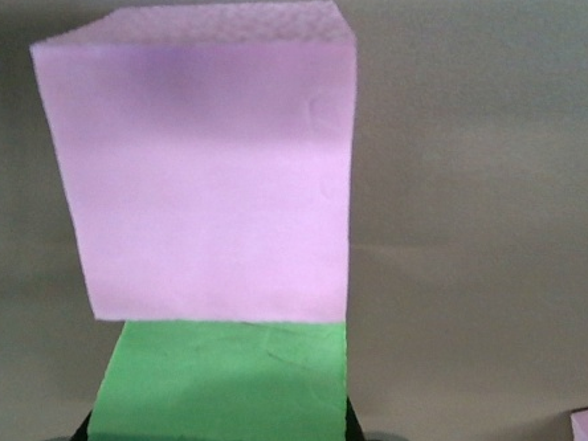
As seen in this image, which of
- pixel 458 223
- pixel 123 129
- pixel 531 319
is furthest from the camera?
pixel 531 319

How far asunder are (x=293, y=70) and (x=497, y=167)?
0.345ft

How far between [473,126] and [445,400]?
4.75 inches

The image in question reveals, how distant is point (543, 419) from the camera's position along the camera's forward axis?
223 millimetres

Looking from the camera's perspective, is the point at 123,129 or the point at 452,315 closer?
the point at 123,129

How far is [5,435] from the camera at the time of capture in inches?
9.35

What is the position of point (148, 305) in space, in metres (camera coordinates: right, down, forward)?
(-0.035, 0.020, 0.122)

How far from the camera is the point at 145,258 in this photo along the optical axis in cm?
11.5

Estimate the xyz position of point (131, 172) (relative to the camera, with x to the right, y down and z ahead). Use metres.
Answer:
(-0.034, -0.010, 0.104)

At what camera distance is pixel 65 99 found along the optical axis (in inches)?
3.77

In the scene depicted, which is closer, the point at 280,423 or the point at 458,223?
the point at 280,423

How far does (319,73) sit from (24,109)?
0.116 m

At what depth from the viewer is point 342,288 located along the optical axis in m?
0.118

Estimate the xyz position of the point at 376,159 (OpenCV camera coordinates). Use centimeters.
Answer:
(2.7, -2.0, 16.8)

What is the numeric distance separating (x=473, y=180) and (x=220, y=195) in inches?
3.88

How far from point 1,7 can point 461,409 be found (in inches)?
8.93

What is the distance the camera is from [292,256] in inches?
4.50

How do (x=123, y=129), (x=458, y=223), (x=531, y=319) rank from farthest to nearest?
(x=531, y=319) → (x=458, y=223) → (x=123, y=129)

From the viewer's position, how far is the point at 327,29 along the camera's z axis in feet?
0.322

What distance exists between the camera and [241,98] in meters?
0.090

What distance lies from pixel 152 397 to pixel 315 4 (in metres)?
0.105

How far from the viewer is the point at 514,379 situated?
0.214 meters
